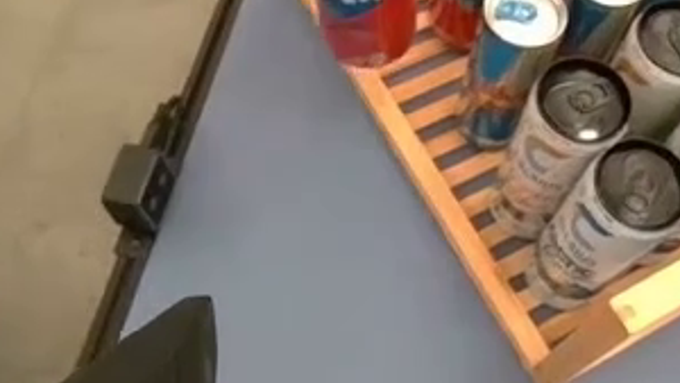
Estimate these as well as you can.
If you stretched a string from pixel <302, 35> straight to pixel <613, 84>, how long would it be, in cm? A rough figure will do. 29 cm
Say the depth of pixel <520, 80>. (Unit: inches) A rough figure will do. 18 in
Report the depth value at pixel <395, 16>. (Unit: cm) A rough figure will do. 47 cm
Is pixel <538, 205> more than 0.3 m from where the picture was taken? yes
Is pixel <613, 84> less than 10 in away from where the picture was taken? no
